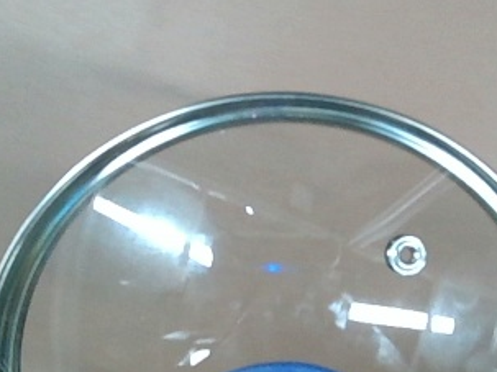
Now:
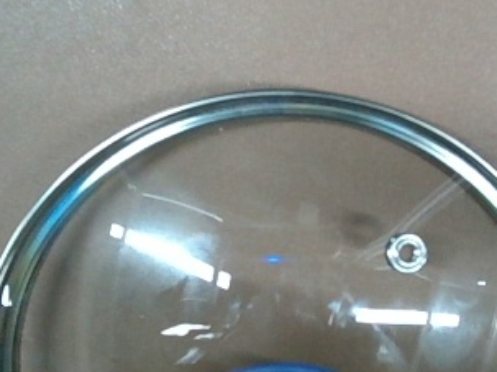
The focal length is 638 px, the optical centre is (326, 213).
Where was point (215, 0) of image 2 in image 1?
[182, 48]
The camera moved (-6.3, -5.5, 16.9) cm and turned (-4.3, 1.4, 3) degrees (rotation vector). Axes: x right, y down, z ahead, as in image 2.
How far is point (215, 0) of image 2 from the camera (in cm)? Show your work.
Match in image 1: (182, 48)
Lens distortion: small
Corrected for the turn = (182, 48) rotated by (4.3, -1.4, -3) degrees = (152, 3)
Parallax in x = 152 - 215 = -63 px
Pixels from centre = 152 - 326 = -174 px
Depth = (focal length * move right - pixels from centre * move ahead) / parallax = (638 * (-6.3) - (-174) * 16.9) / (-63) = (-4019.4 - (-2940.6)) / (-63) = -1078.8 / (-63) = 17.1 cm
